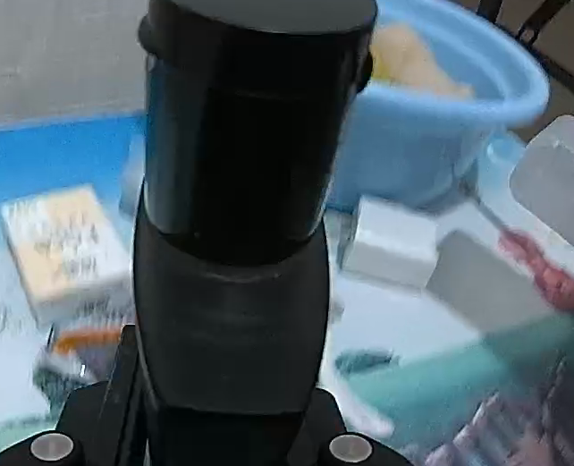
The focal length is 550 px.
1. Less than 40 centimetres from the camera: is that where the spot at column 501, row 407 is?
yes
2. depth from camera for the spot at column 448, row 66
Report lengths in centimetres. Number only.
39.3
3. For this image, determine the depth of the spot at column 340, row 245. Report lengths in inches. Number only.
11.5
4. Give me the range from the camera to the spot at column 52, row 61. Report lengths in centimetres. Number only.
72.6
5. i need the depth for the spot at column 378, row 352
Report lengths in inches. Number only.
9.6
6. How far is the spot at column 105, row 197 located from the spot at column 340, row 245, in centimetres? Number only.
12.9
